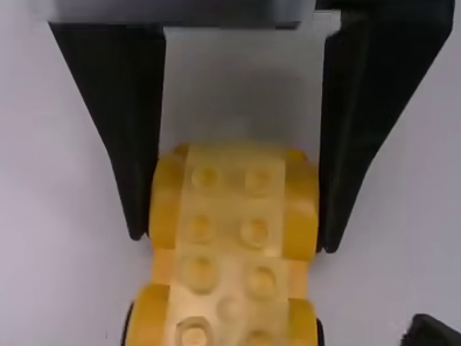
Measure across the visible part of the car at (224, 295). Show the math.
Real size ≈ 5.1 cm
Opposite edges: (138, 295), (306, 295)
Size in the image = 306 - 138 = 168 px
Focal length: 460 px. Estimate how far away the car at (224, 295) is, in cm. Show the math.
Distance from the camera = focal length × real size / size in the image = 460 × 5.1 / 168 = 14.0 cm
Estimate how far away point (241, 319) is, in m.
0.125
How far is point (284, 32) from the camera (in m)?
0.214
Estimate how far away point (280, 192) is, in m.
0.141
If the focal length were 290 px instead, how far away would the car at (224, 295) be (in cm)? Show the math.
Distance from the camera = focal length × real size / size in the image = 290 × 5.1 / 168 = 8.8 cm
